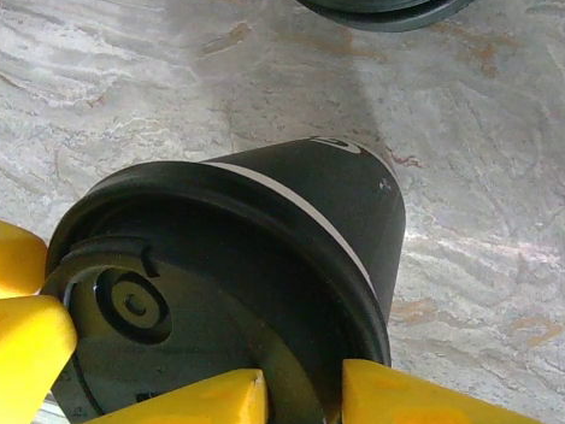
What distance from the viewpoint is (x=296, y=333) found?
3.32 inches

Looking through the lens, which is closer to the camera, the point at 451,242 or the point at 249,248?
the point at 249,248

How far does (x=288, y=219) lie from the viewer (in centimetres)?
9.0

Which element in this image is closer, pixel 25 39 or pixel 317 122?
pixel 317 122

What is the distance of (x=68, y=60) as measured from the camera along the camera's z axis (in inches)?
9.30

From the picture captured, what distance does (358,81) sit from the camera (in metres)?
0.18

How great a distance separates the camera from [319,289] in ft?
0.29

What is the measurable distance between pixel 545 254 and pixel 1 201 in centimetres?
29.8

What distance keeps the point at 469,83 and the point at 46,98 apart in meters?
0.21

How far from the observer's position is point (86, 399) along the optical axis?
112 millimetres

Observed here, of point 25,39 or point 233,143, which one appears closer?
point 233,143

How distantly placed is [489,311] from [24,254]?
0.17 metres

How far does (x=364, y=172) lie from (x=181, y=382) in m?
0.09

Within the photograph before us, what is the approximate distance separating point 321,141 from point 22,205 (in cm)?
20.5

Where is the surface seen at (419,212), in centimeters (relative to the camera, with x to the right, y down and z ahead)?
(5.7, 0.0, 19.3)

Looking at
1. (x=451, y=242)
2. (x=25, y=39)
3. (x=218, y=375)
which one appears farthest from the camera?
(x=25, y=39)

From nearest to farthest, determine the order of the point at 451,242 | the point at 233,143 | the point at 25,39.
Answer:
the point at 451,242, the point at 233,143, the point at 25,39

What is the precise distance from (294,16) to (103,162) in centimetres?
12.9

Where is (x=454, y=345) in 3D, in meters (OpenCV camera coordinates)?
(0.077, 0.059, 0.208)

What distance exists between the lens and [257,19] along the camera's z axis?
0.629ft

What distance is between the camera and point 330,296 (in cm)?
9.0

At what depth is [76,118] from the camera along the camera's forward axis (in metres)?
0.25

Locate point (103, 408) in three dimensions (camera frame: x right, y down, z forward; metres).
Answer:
(-0.043, 0.047, 0.113)
